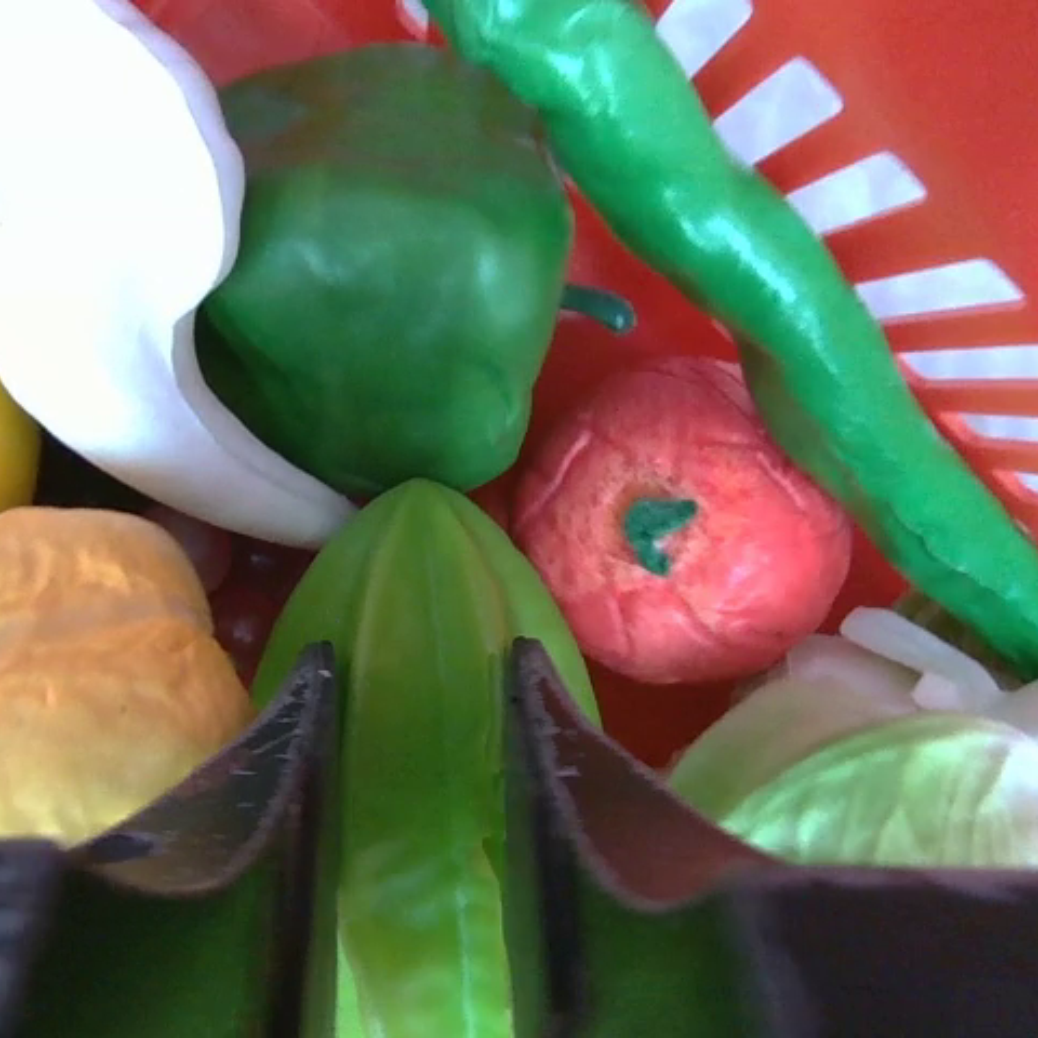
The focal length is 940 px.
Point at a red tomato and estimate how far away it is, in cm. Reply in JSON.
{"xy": [673, 520], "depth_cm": 15.5}
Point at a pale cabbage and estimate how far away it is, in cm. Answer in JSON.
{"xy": [900, 790], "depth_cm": 13.4}
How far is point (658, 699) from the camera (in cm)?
17.7
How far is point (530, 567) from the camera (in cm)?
15.4
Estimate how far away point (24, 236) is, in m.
0.123
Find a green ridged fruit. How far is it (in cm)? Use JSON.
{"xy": [427, 550], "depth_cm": 14.1}
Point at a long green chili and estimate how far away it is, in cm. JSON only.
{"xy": [837, 411], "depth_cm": 13.9}
